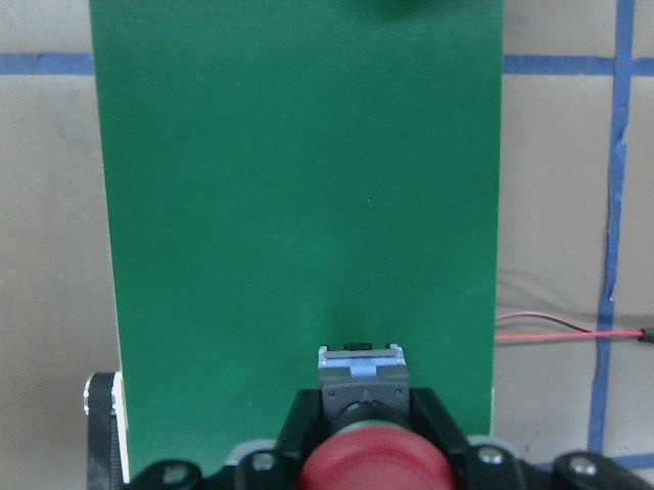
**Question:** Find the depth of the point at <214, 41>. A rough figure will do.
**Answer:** About 17 centimetres.

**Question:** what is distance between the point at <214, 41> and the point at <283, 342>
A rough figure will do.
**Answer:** About 12 centimetres.

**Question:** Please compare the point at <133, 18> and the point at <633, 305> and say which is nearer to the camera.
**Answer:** The point at <133, 18>.

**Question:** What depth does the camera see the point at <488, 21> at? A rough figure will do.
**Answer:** About 18 centimetres.

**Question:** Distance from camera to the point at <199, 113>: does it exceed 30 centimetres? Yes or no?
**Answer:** No.

